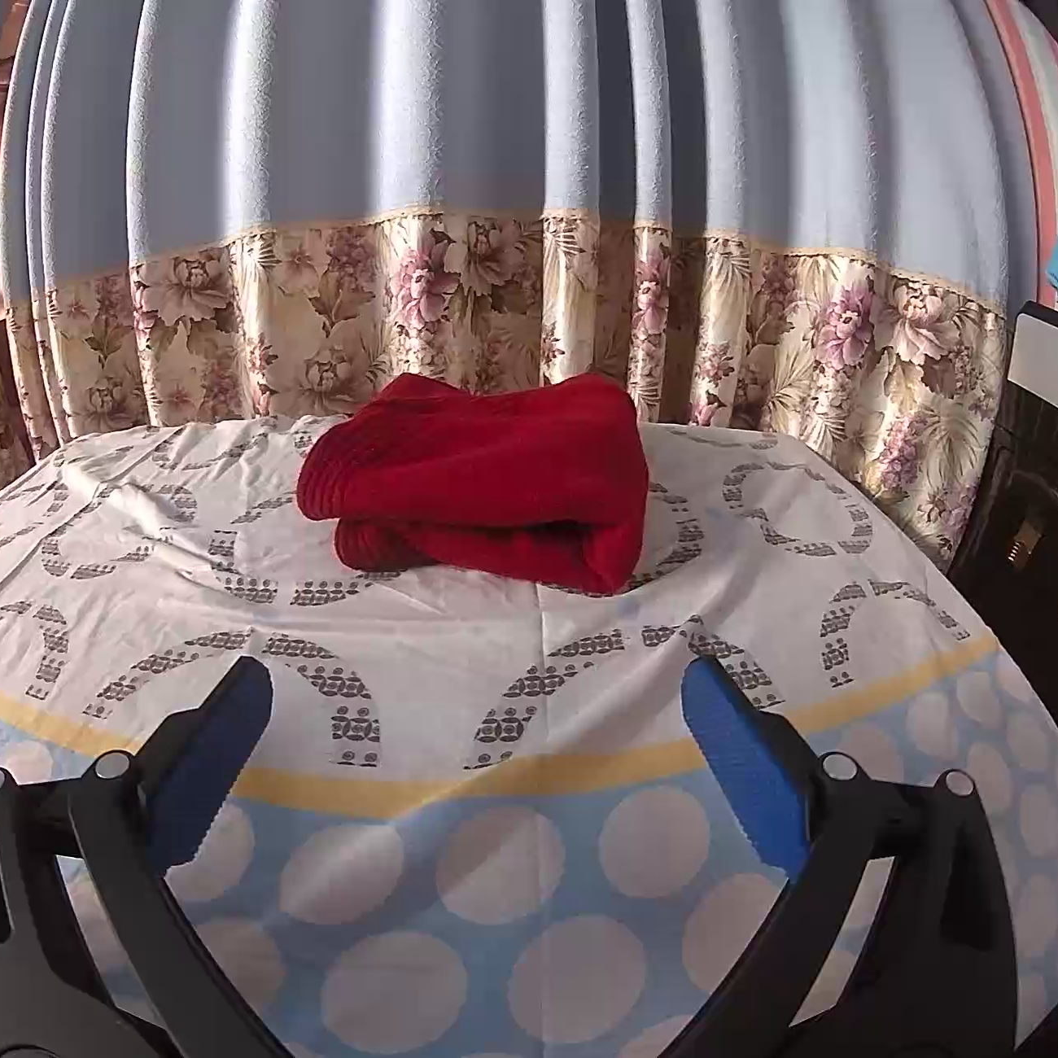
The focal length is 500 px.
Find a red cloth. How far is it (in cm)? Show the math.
Position in the image: (532, 483)
Edge pixels: (307, 456), (647, 488)
Size in pixels = sqrt((647 - 307)**2 + (488 - 456)**2) = 342 px
True size ~ 21.2 cm
Depth = focal length * true size / size in pixels = 500 * 21.2 / 342 = 31.0 cm
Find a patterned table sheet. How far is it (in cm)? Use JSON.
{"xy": [478, 839], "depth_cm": 16.3}
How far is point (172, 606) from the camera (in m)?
0.278
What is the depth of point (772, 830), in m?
0.061
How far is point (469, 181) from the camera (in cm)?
55.4
